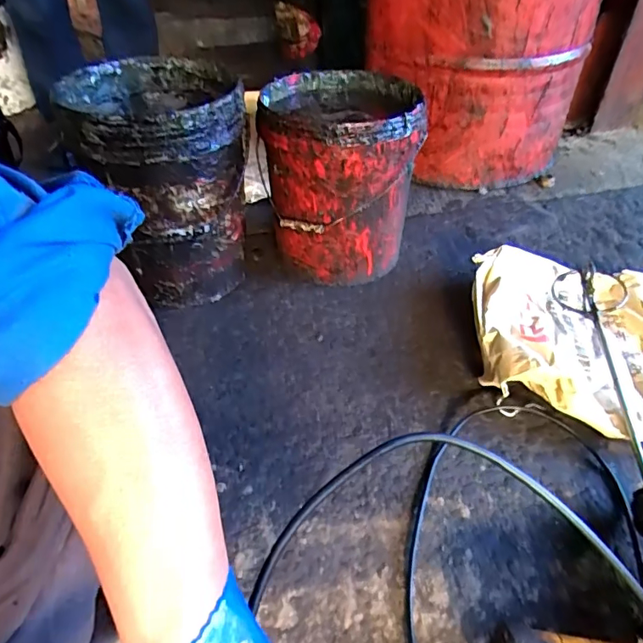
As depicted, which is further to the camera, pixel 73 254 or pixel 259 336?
pixel 259 336

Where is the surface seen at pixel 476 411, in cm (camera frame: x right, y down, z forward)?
(24.3, 14.2, 78.7)

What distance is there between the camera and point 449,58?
120.3cm

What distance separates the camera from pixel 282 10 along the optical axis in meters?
2.06

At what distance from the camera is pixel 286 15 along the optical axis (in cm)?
203.6

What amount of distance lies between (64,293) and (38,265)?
0.01 metres

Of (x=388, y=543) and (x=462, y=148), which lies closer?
(x=388, y=543)

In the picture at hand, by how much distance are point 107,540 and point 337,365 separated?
0.66 m

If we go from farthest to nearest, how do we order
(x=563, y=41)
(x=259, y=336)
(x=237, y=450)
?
(x=563, y=41), (x=259, y=336), (x=237, y=450)

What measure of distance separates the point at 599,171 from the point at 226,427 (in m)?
1.34

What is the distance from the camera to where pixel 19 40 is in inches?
63.18

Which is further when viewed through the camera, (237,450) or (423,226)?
(423,226)

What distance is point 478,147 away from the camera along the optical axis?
4.199 ft

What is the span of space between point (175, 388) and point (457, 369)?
0.69 metres

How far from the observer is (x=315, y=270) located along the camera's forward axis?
1025mm

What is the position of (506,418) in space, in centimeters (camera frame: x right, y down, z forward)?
(29.1, 15.3, 79.1)

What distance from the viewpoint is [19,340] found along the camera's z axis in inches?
8.45

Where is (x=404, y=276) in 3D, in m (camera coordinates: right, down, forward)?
(0.183, -0.101, 1.110)

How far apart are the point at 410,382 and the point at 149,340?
2.215 ft

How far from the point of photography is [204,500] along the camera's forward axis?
25.0 centimetres

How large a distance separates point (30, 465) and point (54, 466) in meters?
0.09

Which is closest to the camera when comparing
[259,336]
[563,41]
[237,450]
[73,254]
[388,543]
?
[73,254]

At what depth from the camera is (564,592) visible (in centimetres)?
60.5
